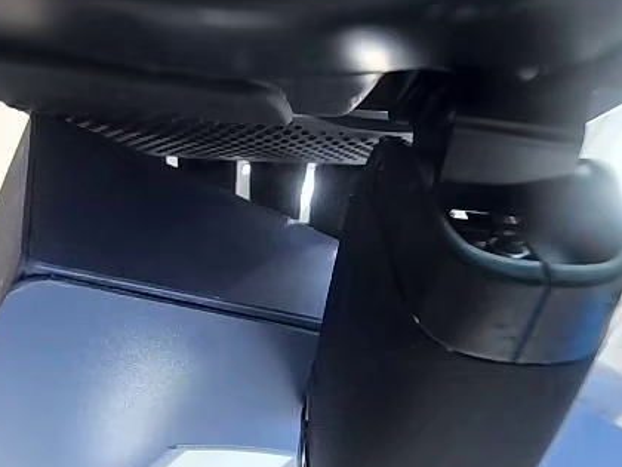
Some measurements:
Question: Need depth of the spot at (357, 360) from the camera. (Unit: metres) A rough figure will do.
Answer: 0.06

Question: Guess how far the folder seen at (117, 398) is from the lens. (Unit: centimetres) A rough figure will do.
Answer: 11

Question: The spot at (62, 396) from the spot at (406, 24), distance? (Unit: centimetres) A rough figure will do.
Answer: 11

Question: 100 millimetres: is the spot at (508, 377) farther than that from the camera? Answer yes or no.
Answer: no

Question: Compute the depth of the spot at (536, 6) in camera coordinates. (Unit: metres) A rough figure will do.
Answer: 0.05

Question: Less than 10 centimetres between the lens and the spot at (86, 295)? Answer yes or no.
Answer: yes

